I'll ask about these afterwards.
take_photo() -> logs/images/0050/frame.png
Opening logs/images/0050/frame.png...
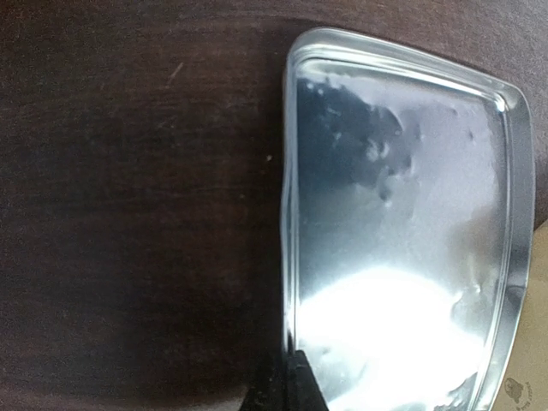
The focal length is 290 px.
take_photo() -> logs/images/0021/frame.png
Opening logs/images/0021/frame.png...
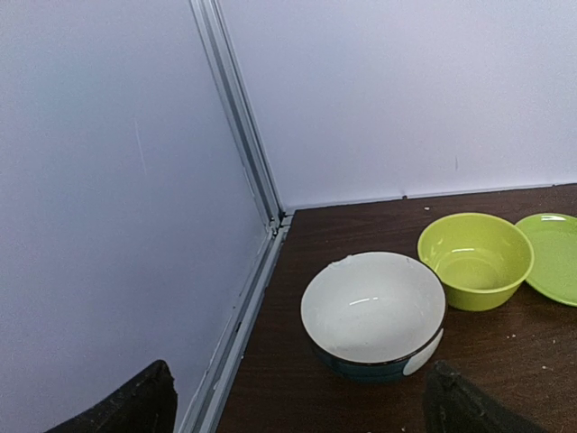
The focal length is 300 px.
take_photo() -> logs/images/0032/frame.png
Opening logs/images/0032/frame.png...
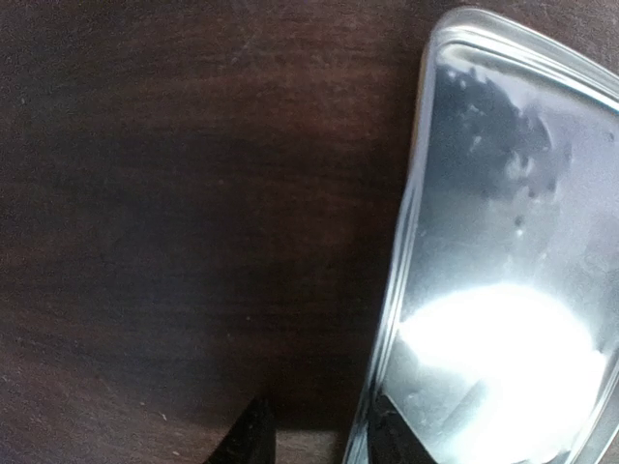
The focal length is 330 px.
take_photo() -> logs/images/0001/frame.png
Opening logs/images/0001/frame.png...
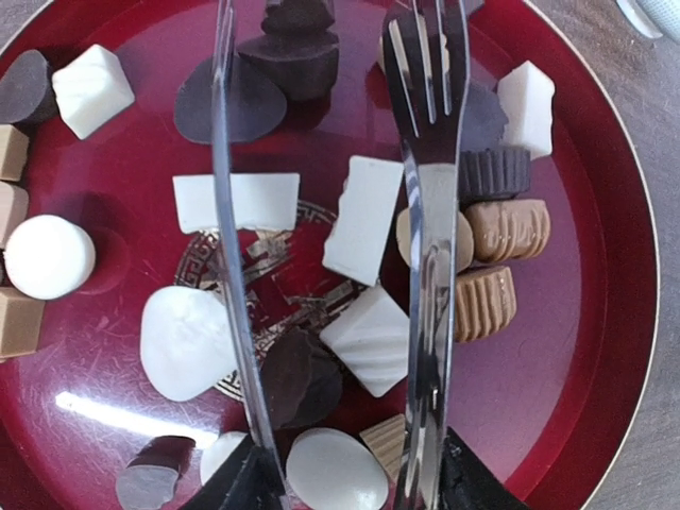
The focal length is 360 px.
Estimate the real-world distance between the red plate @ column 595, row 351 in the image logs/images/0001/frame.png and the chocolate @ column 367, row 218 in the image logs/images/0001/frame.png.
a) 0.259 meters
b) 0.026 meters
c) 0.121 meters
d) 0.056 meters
c)

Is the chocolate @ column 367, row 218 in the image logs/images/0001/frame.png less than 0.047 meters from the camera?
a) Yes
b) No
b)

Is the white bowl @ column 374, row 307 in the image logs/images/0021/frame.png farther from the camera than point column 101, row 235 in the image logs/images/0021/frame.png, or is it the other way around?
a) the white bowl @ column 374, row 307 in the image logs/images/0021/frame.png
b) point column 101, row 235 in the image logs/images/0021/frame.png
a)

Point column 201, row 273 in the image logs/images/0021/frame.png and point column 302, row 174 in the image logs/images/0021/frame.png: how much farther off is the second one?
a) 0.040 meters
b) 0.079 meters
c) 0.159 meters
c)

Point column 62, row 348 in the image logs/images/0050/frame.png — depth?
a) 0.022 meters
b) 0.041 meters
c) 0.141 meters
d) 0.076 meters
d)

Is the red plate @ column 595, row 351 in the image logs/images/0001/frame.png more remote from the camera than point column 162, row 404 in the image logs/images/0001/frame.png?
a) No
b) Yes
b)

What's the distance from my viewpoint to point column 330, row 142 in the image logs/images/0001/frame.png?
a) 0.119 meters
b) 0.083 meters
a)

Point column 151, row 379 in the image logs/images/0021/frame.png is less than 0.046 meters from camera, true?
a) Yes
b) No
b)

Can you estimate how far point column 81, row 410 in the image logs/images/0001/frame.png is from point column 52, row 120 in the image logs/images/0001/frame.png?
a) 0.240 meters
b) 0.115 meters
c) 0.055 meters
b)

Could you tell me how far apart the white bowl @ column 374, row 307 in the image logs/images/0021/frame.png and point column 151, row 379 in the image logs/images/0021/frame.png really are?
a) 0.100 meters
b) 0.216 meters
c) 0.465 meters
b)

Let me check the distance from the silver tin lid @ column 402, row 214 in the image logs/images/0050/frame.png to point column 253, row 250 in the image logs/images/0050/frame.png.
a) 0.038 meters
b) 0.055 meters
b)

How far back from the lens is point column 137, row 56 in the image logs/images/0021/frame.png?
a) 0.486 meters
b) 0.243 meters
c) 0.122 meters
b)

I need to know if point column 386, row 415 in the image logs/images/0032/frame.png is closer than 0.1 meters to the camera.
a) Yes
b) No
a)

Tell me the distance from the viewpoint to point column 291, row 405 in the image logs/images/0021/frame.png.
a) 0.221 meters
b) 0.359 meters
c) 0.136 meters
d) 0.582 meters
a)

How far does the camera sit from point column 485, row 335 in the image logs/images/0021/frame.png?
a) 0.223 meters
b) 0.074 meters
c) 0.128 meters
a)

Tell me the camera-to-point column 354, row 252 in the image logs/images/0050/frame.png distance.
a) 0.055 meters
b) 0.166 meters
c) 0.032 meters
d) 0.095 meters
d)

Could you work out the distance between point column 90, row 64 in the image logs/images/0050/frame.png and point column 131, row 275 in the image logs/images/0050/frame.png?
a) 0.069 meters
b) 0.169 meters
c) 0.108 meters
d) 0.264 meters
a)

